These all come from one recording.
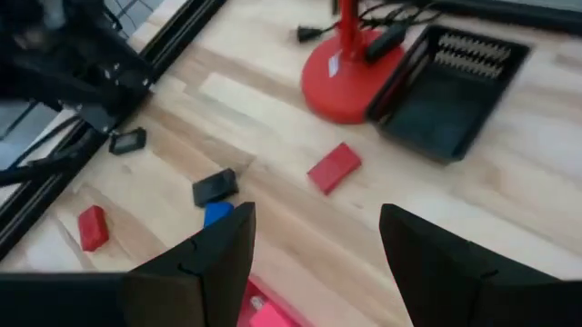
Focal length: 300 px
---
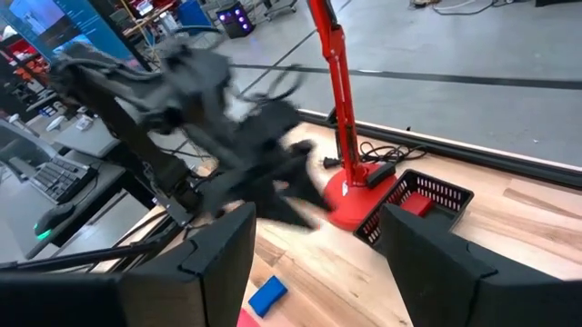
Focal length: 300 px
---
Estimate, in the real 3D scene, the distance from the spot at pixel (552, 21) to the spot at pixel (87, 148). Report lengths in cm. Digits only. 292.0
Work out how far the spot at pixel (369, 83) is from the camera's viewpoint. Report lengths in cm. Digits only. 248.6
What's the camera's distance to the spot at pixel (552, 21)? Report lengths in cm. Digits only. 206.4
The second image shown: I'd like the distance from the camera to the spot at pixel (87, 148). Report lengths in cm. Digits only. 103.9
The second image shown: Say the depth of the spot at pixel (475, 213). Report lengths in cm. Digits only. 46.1
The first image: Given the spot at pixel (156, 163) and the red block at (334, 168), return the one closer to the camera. red block at (334, 168)
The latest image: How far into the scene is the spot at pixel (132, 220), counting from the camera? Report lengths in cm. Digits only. 245.9
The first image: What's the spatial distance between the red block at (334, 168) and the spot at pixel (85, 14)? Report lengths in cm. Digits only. 29.5
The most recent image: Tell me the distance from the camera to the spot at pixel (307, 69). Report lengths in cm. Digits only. 316.9
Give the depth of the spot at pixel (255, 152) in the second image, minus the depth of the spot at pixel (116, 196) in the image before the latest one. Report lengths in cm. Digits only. -13.7
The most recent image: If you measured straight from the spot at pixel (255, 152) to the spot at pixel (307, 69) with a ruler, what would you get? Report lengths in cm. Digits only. 302.0
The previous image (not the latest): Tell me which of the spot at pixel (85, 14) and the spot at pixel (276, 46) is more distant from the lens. spot at pixel (276, 46)
